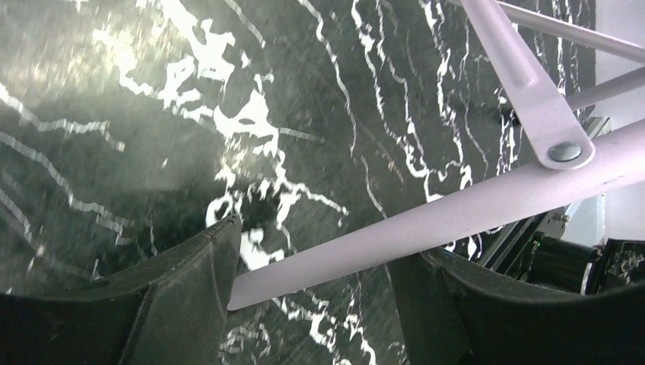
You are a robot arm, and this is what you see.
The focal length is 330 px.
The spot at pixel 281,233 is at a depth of 18.4 centimetres.
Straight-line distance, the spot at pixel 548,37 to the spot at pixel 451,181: 22.0 centimetres.
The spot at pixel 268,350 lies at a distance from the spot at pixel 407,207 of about 13.8 centimetres.
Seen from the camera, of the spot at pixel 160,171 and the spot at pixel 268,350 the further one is the spot at pixel 268,350.
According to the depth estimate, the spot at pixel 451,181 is 27.9 centimetres from the camera.
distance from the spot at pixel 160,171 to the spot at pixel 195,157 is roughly 1.6 centimetres
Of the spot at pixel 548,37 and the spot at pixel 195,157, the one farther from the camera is the spot at pixel 548,37.
